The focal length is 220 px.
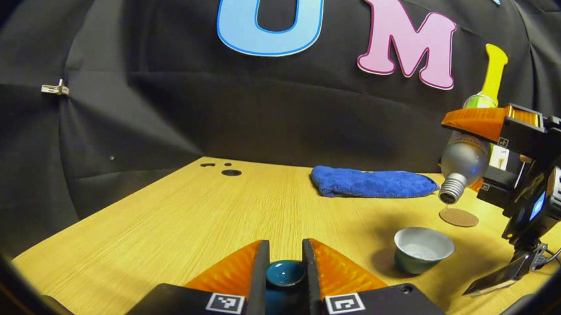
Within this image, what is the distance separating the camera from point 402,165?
65.6 centimetres

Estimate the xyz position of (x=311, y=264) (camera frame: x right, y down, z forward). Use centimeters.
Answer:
(1.7, 6.9, 10.6)

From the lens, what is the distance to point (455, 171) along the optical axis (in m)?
0.184

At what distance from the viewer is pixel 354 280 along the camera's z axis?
0.085 meters

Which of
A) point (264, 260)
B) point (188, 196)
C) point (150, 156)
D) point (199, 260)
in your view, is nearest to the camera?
point (264, 260)

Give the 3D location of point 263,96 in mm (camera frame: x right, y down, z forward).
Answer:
(-48, -197, 581)

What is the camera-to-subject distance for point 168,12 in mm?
443

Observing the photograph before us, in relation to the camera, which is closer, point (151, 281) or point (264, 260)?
point (264, 260)

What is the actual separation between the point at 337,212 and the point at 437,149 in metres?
0.542

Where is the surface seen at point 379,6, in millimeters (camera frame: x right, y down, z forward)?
(297, -514, 438)

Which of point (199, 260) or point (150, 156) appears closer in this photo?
point (199, 260)

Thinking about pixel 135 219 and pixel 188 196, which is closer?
pixel 135 219

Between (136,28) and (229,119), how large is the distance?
0.489m

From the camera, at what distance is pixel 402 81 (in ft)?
1.763

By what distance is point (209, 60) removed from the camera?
20.71 inches

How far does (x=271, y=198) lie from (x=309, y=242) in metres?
0.290

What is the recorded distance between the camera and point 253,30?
0.483m

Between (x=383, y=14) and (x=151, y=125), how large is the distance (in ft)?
2.682

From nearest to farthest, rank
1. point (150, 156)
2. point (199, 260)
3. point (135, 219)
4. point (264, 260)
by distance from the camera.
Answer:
point (264, 260), point (199, 260), point (135, 219), point (150, 156)

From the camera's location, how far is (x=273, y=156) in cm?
66.6

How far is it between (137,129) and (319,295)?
0.706m

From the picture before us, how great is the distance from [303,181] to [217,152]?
29.9cm

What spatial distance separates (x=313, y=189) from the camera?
1.648ft
